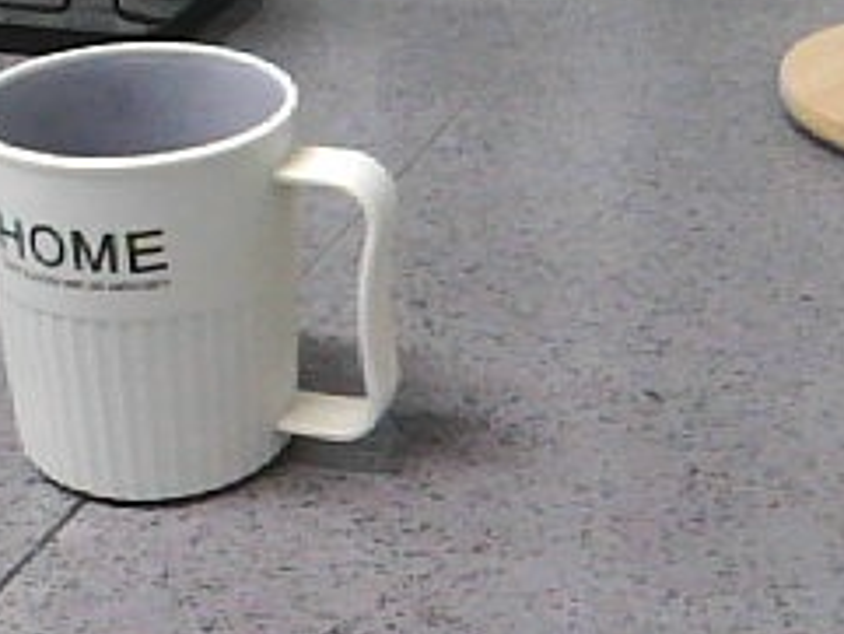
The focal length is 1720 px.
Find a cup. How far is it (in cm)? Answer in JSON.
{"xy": [141, 169], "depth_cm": 39.1}
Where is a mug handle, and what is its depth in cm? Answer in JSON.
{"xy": [337, 169], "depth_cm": 41.1}
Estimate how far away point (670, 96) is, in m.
0.663
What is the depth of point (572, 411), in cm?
47.2
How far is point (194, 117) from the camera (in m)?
0.448
